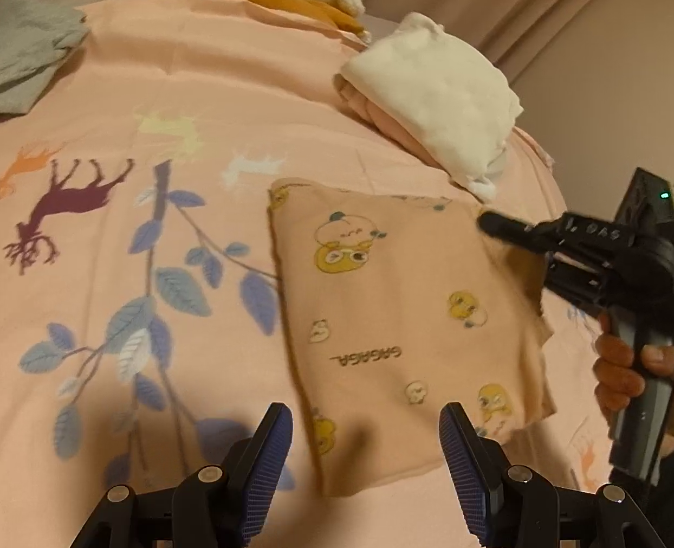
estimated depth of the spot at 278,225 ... 24.3 cm
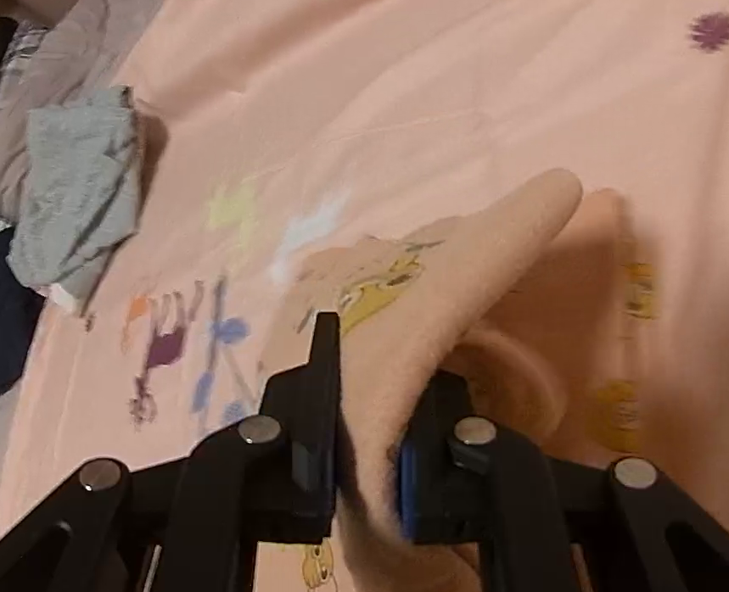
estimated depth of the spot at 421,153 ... 27.0 cm
